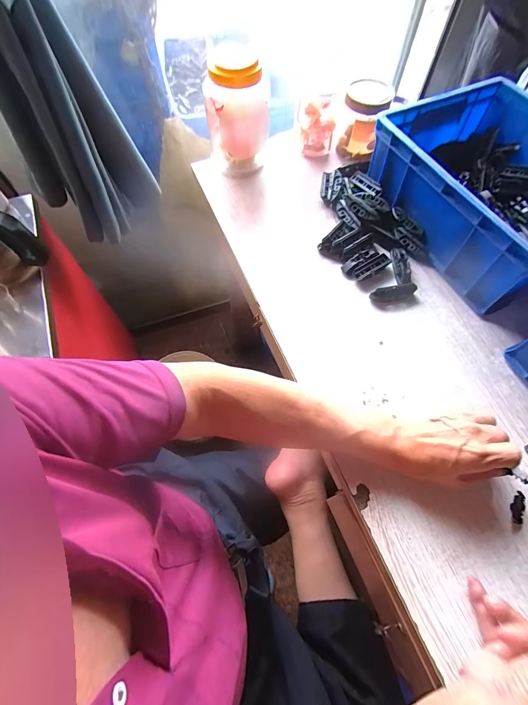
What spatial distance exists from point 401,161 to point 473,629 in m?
0.592

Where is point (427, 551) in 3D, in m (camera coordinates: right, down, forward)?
(0.179, 0.217, 0.353)

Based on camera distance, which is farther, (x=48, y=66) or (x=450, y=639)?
(x=48, y=66)

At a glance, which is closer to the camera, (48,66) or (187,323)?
(48,66)

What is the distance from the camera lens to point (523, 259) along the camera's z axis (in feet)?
1.295

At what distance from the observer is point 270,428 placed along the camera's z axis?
0.357m

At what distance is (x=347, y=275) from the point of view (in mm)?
517

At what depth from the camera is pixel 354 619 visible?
458 mm

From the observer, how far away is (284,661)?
444 millimetres

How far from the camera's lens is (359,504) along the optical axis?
14.71 inches

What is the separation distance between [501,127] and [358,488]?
26.64 inches

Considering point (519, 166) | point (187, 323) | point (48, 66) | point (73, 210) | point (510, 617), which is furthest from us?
point (187, 323)

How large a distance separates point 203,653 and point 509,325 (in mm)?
549

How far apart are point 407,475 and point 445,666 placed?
167mm

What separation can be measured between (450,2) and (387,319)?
79.0cm

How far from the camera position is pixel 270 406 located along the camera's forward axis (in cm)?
34.7

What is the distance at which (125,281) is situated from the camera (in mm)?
1285

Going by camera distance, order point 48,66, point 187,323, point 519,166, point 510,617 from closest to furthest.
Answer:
point 510,617 → point 48,66 → point 519,166 → point 187,323

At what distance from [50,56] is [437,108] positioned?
23.29 inches

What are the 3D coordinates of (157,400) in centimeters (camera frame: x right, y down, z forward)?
(-9.4, 4.3, 28.6)

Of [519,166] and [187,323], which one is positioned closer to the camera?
[519,166]

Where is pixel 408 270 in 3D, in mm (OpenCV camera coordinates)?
(229, -130, 513)

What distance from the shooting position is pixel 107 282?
1283 mm
